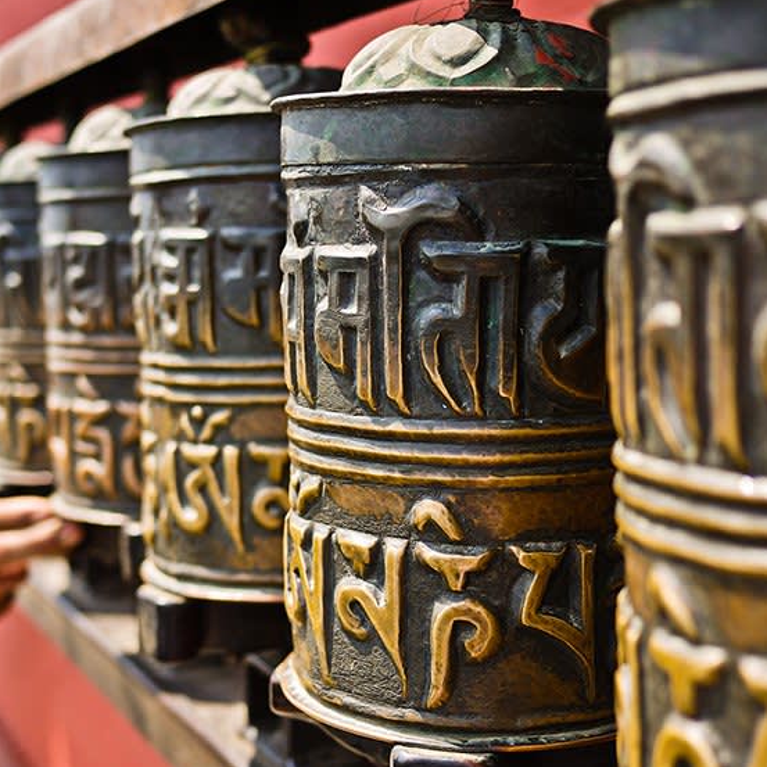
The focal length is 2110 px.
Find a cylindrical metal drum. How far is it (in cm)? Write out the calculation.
Pixel: (454, 389)
Opposite edges: (448, 744), (454, 22)
Apparent size = sqrt((454 - 448)**2 + (744 - 22)**2) = 722 px
Actual size ~ 26.5 cm
Distance from the camera = focal length * actual size / apparent size = 2110 * 26.5 / 722 = 77.4 cm
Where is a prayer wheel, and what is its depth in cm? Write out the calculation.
Pixel: (211, 361)
Opposite edges: (211, 648), (219, 70)
Apparent size = sqrt((219 - 211)**2 + (648 - 70)**2) = 578 px
Actual size ~ 26.6 cm
Distance from the camera = focal length * actual size / apparent size = 2110 * 26.6 / 578 = 97.1 cm
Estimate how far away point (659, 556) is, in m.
0.656
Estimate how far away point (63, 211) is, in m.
1.145
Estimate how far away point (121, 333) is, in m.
1.140
